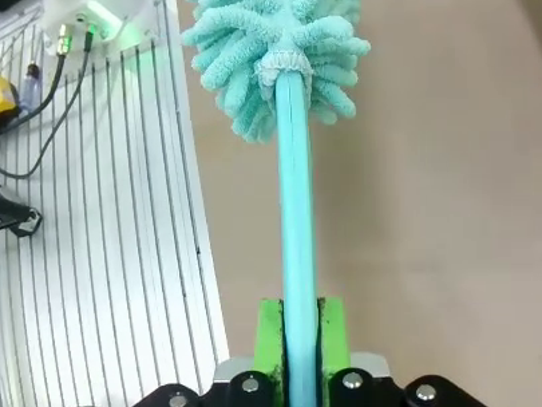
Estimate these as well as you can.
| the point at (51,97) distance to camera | 743 mm |
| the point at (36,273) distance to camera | 714 mm |
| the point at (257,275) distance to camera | 474 mm |
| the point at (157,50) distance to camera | 746 mm |
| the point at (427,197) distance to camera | 444 mm |
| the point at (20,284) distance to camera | 719 mm |
